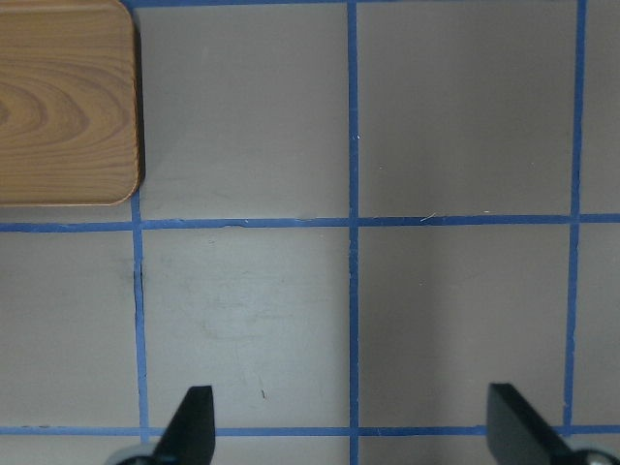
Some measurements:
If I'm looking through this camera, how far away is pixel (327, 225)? 49.4 centimeters.
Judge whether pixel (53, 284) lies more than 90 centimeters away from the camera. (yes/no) No.
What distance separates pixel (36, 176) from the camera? 49.4 centimeters.
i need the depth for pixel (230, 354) 50.7 centimeters.
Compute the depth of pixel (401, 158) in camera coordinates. 48.7 centimeters.
